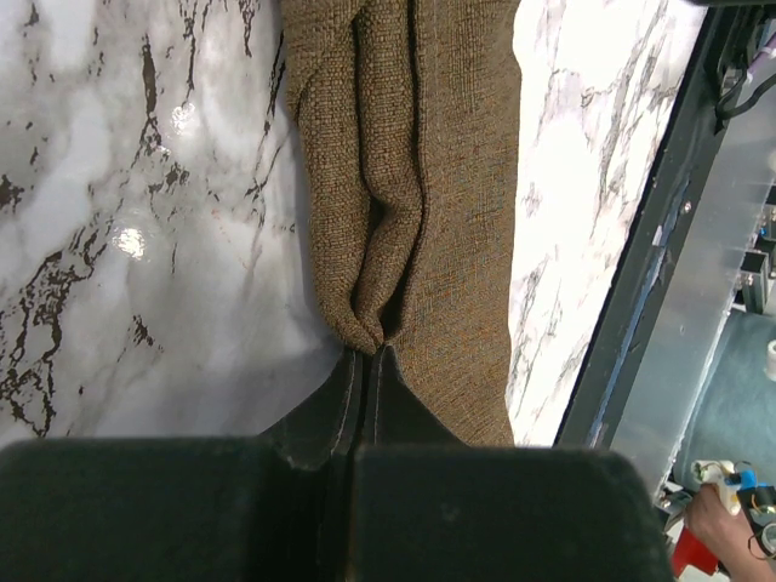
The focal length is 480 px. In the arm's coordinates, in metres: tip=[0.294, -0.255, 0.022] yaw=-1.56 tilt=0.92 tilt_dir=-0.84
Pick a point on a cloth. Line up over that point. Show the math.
Cloth: pixel (403, 90)
Spot straight below the gripper: (354, 349)
Offset right in the picture: about 0.004 m
Offset up in the picture: about 0.076 m
Picture right, in the arm's axes = (cos(yaw), sin(yaw)) = (cos(-1.56), sin(-1.56)) = (0.011, -1.000)
Picture up, in the arm's axes = (-sin(yaw), cos(yaw)) = (1.000, 0.011)
Move = offset right * picture right + offset up * picture up = 0.004 * (0.011, -1.000) + 0.076 * (1.000, 0.011) = (0.076, -0.003) m
Target = tip + move = (0.294, -0.255) + (0.076, -0.003) = (0.370, -0.258) m
Length of the move = sqrt(0.076^2 + (-0.003)^2) = 0.076 m
Already lined up (within 0.02 m)? 0.076 >= 0.02, so no
